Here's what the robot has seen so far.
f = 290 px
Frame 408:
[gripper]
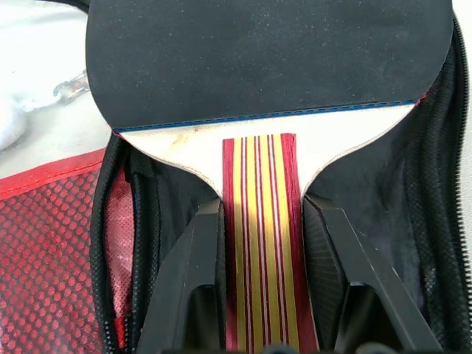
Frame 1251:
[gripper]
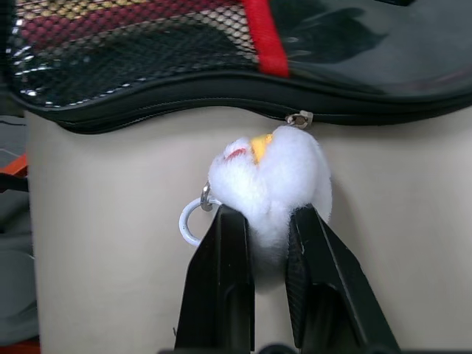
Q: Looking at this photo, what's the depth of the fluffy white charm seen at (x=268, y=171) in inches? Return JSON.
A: {"estimate_in": 3.2}
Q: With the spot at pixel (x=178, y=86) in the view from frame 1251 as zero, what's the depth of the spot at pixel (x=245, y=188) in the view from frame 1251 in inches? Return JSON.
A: {"estimate_in": -1.9}
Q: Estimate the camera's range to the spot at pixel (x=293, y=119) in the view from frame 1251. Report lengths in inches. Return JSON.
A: {"estimate_in": 5.3}
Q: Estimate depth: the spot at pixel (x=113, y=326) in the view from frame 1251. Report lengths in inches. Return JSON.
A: {"estimate_in": 4.8}
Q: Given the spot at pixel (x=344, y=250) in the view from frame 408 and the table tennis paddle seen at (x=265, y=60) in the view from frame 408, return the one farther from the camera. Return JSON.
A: {"estimate": "table tennis paddle seen at (x=265, y=60) in the view from frame 408"}
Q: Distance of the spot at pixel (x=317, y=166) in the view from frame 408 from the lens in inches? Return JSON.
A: {"estimate_in": 3.6}
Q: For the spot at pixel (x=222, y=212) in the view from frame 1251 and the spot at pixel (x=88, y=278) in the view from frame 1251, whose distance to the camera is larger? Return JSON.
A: {"estimate": "spot at pixel (x=88, y=278) in the view from frame 1251"}
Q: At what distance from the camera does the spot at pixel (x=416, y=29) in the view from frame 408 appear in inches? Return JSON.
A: {"estimate_in": 4.2}
